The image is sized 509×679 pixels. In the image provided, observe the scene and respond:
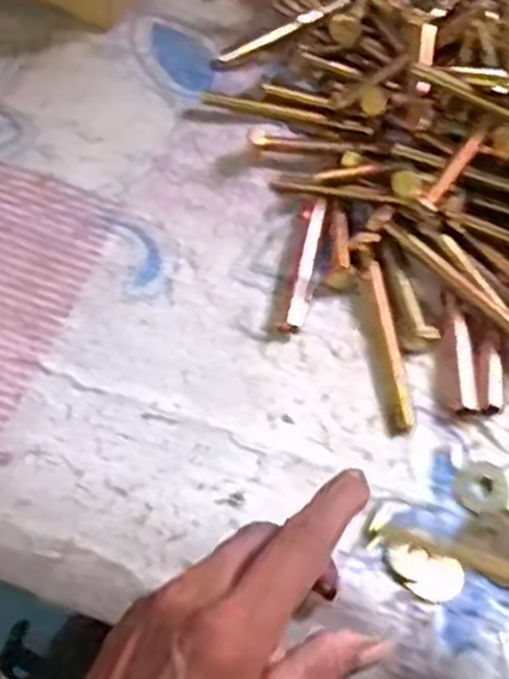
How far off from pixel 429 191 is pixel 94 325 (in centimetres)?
18.4

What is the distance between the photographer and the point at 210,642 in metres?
0.284

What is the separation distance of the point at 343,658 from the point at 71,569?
5.12 inches

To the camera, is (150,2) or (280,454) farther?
(150,2)

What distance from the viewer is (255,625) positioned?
0.288 meters

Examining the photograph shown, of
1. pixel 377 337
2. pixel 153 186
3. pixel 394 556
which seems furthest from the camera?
pixel 153 186

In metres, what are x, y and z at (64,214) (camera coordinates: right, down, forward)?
(-0.105, -0.069, 0.471)

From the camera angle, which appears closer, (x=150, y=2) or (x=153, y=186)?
(x=153, y=186)

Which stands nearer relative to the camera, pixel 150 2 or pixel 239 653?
pixel 239 653

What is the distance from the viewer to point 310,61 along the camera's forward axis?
1.626 feet

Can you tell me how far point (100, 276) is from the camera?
454 mm

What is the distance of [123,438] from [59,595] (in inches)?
2.84

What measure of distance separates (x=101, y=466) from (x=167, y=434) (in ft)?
0.109

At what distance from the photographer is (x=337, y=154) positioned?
47.0 centimetres

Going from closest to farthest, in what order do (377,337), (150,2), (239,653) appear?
1. (239,653)
2. (377,337)
3. (150,2)

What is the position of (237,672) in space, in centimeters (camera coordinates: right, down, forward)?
(-0.5, 10.4, 28.4)

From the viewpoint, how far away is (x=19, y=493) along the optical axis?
1.310ft

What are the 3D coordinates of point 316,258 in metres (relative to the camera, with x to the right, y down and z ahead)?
(0.033, -0.044, 0.457)

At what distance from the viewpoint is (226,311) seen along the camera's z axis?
0.449 m

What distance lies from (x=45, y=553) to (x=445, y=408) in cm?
19.8

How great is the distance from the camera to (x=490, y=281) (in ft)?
1.453

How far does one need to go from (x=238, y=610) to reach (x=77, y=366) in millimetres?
178

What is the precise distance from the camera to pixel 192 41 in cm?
53.7
